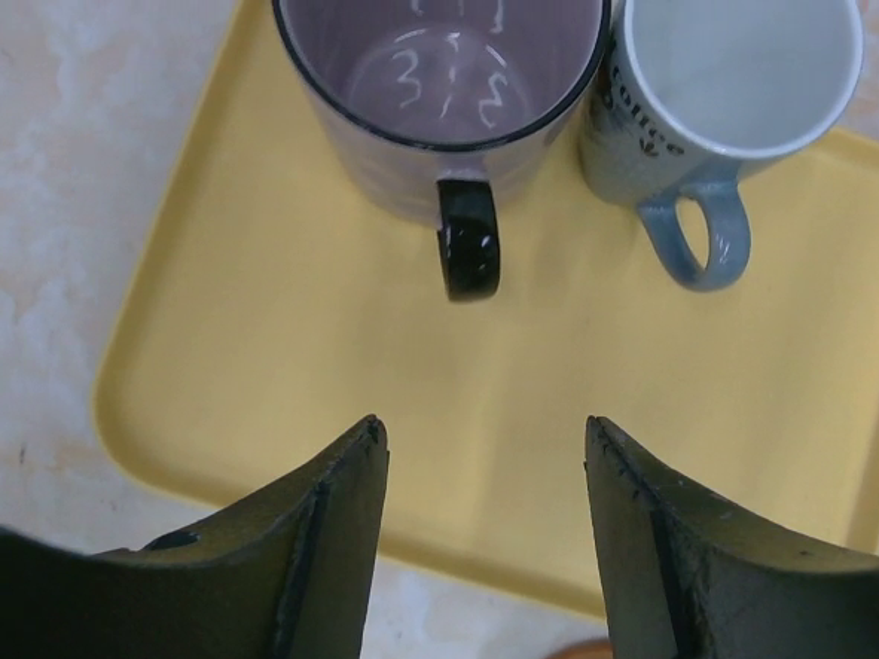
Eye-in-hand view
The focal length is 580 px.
Wiping the photo from its right edge toward its left edge, which gets reached sooner, the grey-blue cup at (x=711, y=89) or the dark purplish cup at (x=443, y=97)?
Answer: the grey-blue cup
Making a two-panel strip of the dark purplish cup at (x=443, y=97) and the grey-blue cup at (x=711, y=89) arranged as they are in the photo, which panel goes on the left, the dark purplish cup at (x=443, y=97) or the grey-blue cup at (x=711, y=89)?
Answer: the dark purplish cup
When adding a border on one side to centre the yellow tray at (x=289, y=313), which side gets the border, left or right?
Answer: left
